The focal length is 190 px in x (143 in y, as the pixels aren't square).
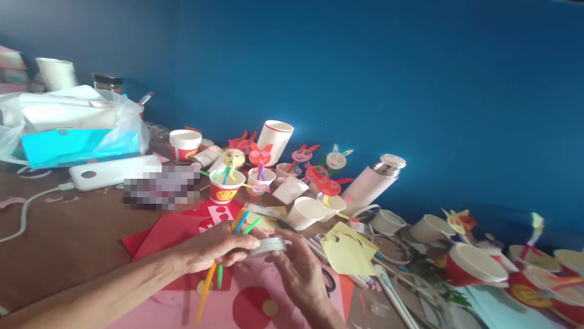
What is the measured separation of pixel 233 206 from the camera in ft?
1.416

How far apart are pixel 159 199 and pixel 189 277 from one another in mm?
210

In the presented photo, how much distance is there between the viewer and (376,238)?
482 mm

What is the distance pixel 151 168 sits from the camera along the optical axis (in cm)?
48.4

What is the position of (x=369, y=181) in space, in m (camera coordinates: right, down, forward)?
(0.168, 0.049, 0.431)

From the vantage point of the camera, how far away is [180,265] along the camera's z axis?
0.744 feet

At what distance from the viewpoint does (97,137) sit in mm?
360

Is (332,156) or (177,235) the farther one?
(332,156)

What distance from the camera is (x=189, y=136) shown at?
452mm

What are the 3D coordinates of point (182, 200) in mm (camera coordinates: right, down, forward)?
(-250, 108, 416)

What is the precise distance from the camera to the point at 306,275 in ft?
0.878

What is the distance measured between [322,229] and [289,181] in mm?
163

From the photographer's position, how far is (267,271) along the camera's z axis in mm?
328

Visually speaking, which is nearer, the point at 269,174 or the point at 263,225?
the point at 263,225

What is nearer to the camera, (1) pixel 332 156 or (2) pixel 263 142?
(2) pixel 263 142

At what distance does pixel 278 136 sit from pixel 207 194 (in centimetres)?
25.0

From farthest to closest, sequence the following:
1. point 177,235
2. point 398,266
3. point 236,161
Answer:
point 398,266, point 236,161, point 177,235

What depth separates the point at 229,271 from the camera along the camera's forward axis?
312 mm

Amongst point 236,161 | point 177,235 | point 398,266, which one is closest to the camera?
point 177,235

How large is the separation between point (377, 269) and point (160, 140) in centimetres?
69.0

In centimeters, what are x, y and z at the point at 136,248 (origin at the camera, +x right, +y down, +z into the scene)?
(-24.0, 17.2, 28.3)

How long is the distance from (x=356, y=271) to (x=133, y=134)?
0.615 meters

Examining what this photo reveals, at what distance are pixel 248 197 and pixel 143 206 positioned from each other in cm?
22.3
